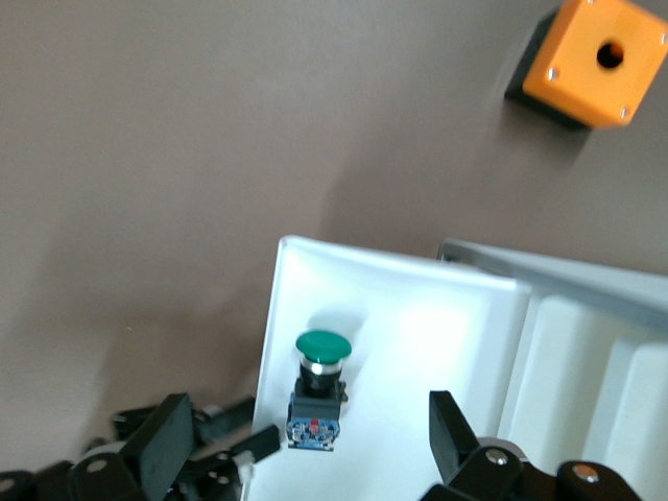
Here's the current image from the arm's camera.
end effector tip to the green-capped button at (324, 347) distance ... 4.2 in
